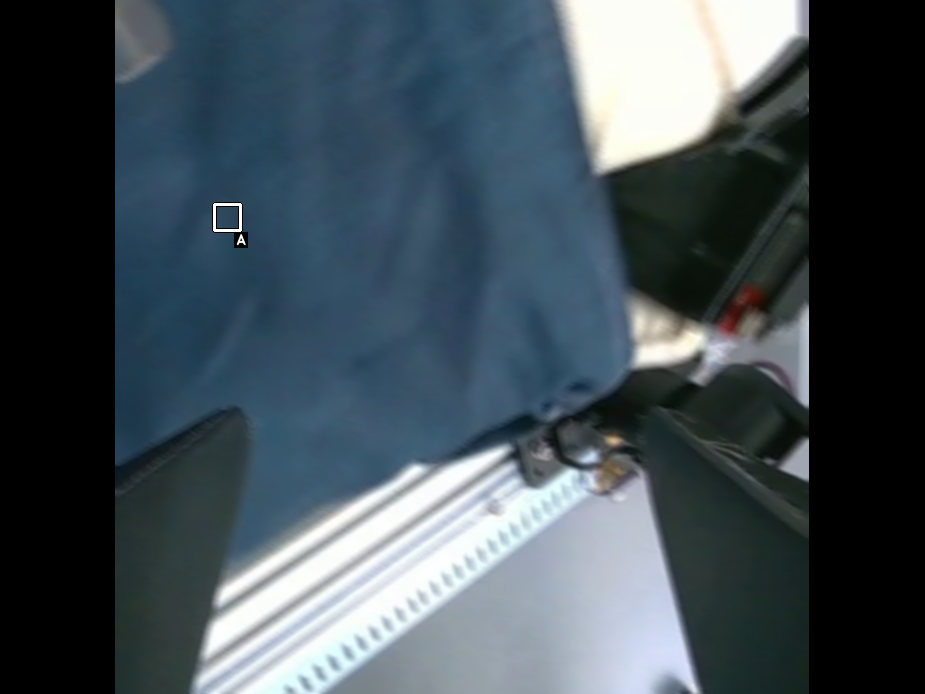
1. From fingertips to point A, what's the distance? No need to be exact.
0.11 m.
